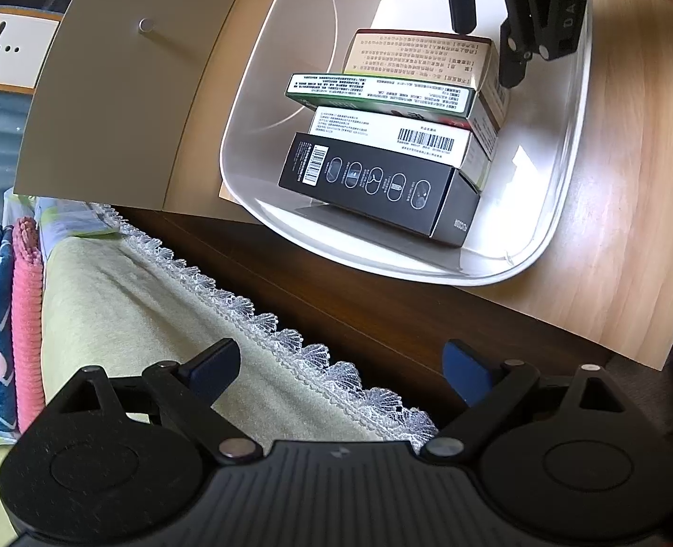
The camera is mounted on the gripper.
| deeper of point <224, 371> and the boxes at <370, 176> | the boxes at <370, 176> |
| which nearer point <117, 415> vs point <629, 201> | point <117, 415> |
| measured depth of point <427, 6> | 251 millimeters |
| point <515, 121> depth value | 215 millimeters |
